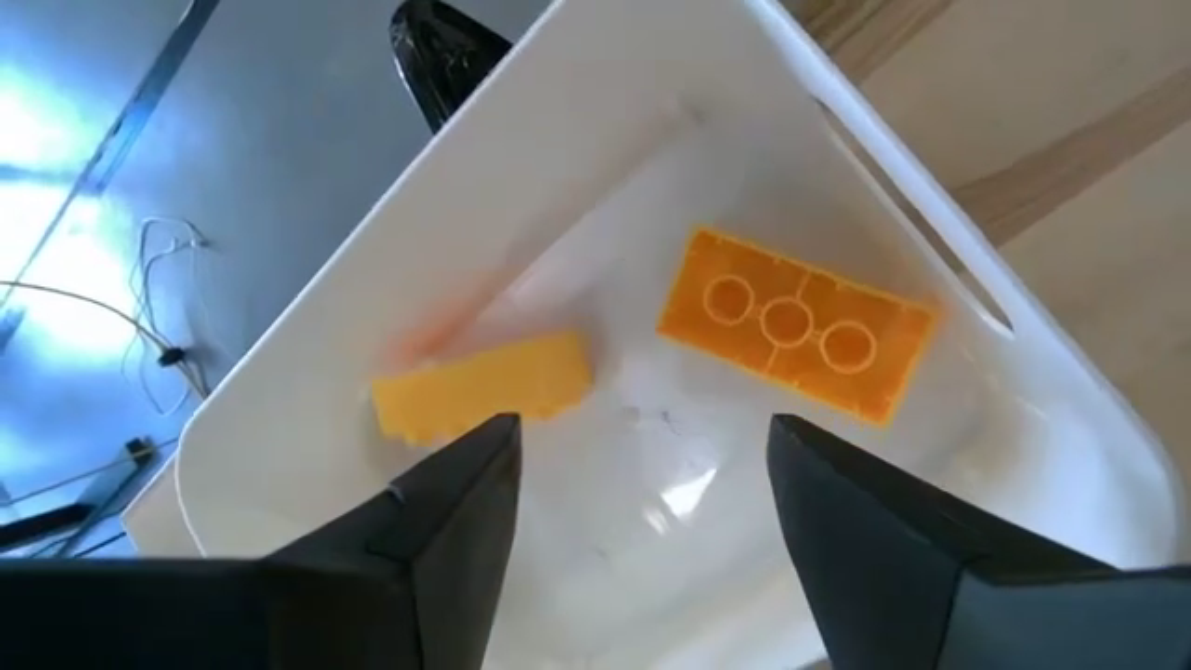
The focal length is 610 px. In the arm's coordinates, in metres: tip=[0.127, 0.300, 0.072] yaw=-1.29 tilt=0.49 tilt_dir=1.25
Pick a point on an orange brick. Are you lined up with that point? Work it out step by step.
Orange brick: pixel (797, 345)
Spot straight below the gripper: (742, 383)
Gap right in the picture ~ 0.019 m
Gap up in the picture ~ 0.014 m
Picture right, in the arm's axes = (cos(yaw), sin(yaw)) = (cos(-1.29), sin(-1.29)) = (0.277, -0.961)
Picture up, in the arm's axes = (-sin(yaw), cos(yaw)) = (0.961, 0.277)
Move = gap right * picture right + gap up * picture up = 0.019 * (0.277, -0.961) + 0.014 * (0.961, 0.277) = (0.019, -0.014) m
Target = tip + move = (0.127, 0.300) + (0.019, -0.014) = (0.146, 0.286) m
Length of the move = sqrt(0.019**2 + (-0.014)**2) = 0.024 m
Lined up (within 0.02 m)? 0.024 >= 0.02, so no
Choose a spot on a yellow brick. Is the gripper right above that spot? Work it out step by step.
Yellow brick: pixel (482, 388)
Spot straight below the gripper: (742, 383)
Gap right in the picture ~ -0.072 m
Gap up in the picture ~ -0.001 m
Picture right, in the arm's axes = (cos(yaw), sin(yaw)) = (cos(-1.29), sin(-1.29)) = (0.277, -0.961)
Picture up, in the arm's axes = (-sin(yaw), cos(yaw)) = (0.961, 0.277)
Move = gap right * picture right + gap up * picture up = -0.072 * (0.277, -0.961) + (-0.001) * (0.961, 0.277) = (-0.021, 0.069) m
Target = tip + move = (0.127, 0.300) + (-0.021, 0.069) = (0.106, 0.369) m
Length of the move = sqrt((-0.021)**2 + 0.069**2) = 0.072 m
Lined up (within 0.02 m)? 0.072 >= 0.02, so no
